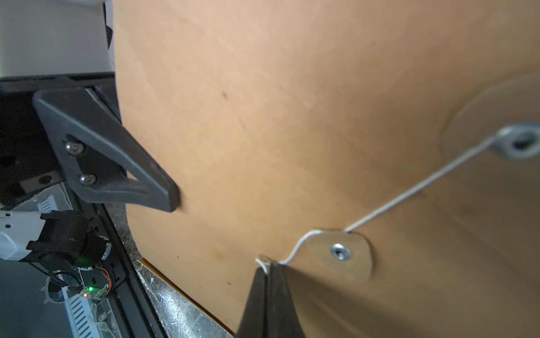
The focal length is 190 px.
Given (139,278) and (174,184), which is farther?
(139,278)

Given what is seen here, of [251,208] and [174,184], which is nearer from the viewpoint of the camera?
[251,208]

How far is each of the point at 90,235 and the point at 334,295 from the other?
543 mm

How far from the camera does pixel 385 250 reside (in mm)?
63

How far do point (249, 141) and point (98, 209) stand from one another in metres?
0.65

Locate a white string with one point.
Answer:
[408,193]

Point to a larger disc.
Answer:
(520, 140)

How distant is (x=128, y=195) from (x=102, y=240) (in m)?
0.47

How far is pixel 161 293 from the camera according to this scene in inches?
15.87

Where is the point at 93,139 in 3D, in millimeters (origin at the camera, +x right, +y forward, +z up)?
(-90, 96, 14)

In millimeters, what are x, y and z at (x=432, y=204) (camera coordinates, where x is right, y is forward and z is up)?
(43, 50, -9)

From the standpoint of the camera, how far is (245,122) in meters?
0.06

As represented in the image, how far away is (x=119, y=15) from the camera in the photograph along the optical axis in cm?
7.0

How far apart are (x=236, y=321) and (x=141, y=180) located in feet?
0.38

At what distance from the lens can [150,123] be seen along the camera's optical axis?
89mm

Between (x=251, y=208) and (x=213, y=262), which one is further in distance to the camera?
(x=213, y=262)

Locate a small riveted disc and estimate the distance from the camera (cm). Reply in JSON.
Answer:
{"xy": [340, 253], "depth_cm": 7.1}

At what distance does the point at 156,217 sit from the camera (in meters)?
0.13

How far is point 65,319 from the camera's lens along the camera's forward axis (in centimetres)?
38.4

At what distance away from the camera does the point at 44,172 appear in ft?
0.39
